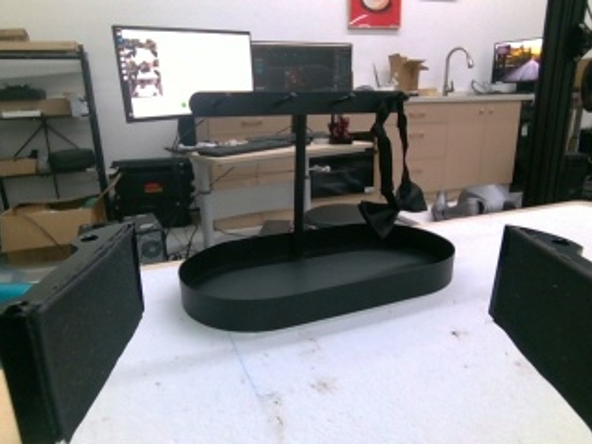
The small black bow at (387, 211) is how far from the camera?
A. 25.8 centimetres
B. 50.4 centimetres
B. 50.4 centimetres
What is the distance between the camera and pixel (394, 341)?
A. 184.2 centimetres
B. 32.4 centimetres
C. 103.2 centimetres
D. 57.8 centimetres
B. 32.4 centimetres
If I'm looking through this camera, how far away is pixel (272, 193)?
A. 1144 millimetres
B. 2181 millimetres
B. 2181 millimetres
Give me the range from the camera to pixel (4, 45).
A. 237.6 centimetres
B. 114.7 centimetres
A. 237.6 centimetres
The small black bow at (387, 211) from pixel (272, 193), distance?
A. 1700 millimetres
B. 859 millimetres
A. 1700 millimetres
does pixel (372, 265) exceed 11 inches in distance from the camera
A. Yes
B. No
A. Yes
